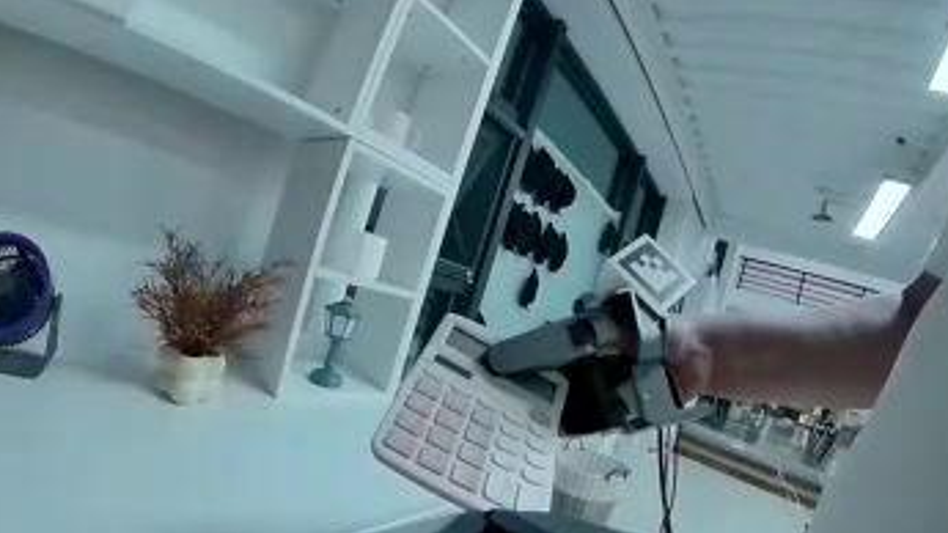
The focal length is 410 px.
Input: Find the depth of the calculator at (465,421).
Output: 27.4 cm
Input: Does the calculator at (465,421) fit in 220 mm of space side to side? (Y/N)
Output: Y
